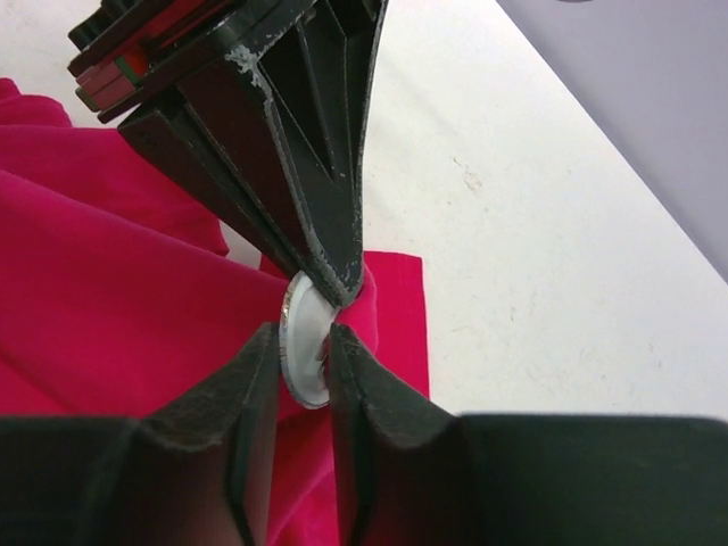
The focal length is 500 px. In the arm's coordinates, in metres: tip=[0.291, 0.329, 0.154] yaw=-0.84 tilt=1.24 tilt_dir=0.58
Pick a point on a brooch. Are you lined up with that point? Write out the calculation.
Brooch: at (298, 307)
Where the gripper would land, going straight down: (302, 332)
Offset right in the image ≈ -0.006 m
Offset up in the image ≈ 0.004 m
Image right, in the arm's axes = (cos(yaw), sin(yaw)) = (cos(-0.84), sin(-0.84)) = (0.667, -0.745)
Image up, in the arm's axes = (-sin(yaw), cos(yaw)) = (0.745, 0.667)
Move = offset right × image right + offset up × image up = -0.006 × (0.667, -0.745) + 0.004 × (0.745, 0.667) = (-0.001, 0.007) m
Goal = tip + move = (0.291, 0.329) + (-0.001, 0.007) = (0.290, 0.336) m
Length of the move = √((-0.001)² + 0.007²) = 0.007 m
Lined up (within 0.02 m)? 0.007 < 0.02, so yes
